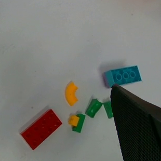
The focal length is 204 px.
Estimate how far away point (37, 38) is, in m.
0.39
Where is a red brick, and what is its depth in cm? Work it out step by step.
Position in the image: (41, 128)
Edge pixels: (26, 141), (56, 116)
Span in the image = √((56 − 26)² + (141 − 116)²) = 39 px
Real span ≈ 6.3 cm
Depth = focal length × real span / span in the image = 204 × 6.3 / 39 = 33.0 cm
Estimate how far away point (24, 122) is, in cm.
34.0
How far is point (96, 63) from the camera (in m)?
0.42
